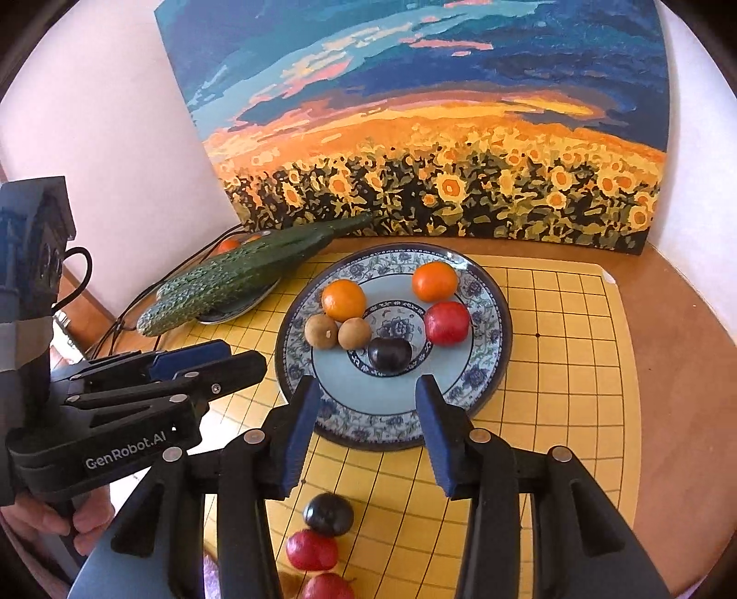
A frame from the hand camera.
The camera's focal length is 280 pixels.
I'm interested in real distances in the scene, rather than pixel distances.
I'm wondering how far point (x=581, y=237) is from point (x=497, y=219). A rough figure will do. 0.09 metres
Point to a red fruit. (x=447, y=323)
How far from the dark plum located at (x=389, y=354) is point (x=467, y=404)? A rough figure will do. 0.06 metres
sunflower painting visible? yes
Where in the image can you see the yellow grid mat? (x=567, y=369)
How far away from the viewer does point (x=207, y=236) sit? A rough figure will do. 0.39 metres
